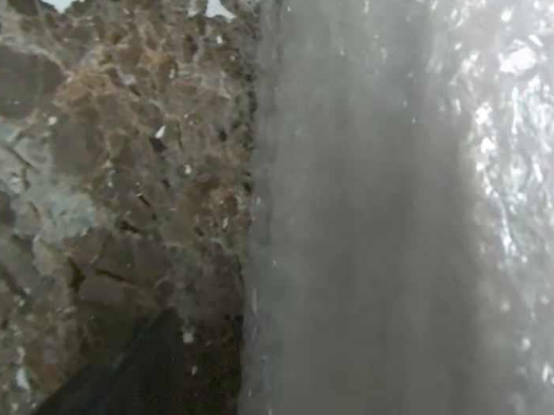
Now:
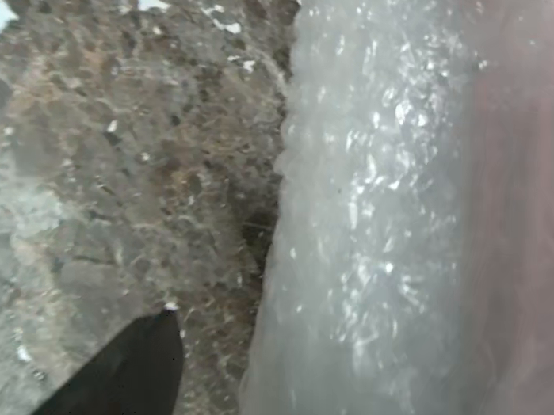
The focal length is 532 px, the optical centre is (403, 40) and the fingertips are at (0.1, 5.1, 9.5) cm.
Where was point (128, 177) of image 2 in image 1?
[167, 190]
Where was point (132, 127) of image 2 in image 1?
[180, 136]
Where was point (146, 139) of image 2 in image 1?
[191, 151]
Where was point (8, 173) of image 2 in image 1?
[43, 167]
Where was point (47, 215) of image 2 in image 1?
[77, 220]
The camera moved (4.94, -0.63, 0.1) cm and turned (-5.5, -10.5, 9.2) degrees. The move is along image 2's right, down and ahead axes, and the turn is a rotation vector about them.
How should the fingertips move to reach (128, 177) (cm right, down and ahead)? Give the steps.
In image 1: (167, 190)
Lens distortion: small
Without the rotation = (167, 190) rotated by (5.5, 10.5, -9.2) degrees = (300, 155)
Parallax in x = 300 - 128 = 172 px
Pixels from centre = 300 - 403 = -103 px
Depth = (focal length * move right - pixels from centre * move ahead) / parallax = (532 * 4.94 - (-103) * 0.1) / 172 = (2628.08 - (-10.3)) / 172 = 2638.38 / 172 = 15.3 cm
Right of the camera: about -7.9 cm
Down from the camera: about 3.7 cm
Offset = (right, down, depth) - fingertips = (-7.9, 3.7, 15.3) - (0.1, 5.1, 9.5) = (-8.0, -1.4, 5.8) cm
Would closing now pinch that exact spot? no
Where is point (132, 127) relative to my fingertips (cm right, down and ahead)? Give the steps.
In image 1: (180, 136)
Lens distortion: small
Without the rotation = (180, 136) rotated by (5.5, 10.5, -9.2) degrees = (302, 105)
Parallax in x = 302 - 132 = 170 px
Pixels from centre = 302 - 403 = -101 px
Depth = (focal length * move right - pixels from centre * move ahead) / parallax = (532 * 4.94 - (-101) * 0.1) / 170 = (2628.08 - (-10.1)) / 170 = 2638.18 / 170 = 15.5 cm
Right of the camera = (x - centre x) * depth / focal length = (132 - 403) * 15.5 / 532 = -7.9 cm
Down from the camera = (y - centre y) * depth / focal length = (127 - 40) * 15.5 / 532 = 2.5 cm
Offset = (right, down, depth) - fingertips = (-7.9, 2.5, 15.5) - (0.1, 5.1, 9.5) = (-8.0, -2.6, 6.0) cm
Would closing now pinch that exact spot? no
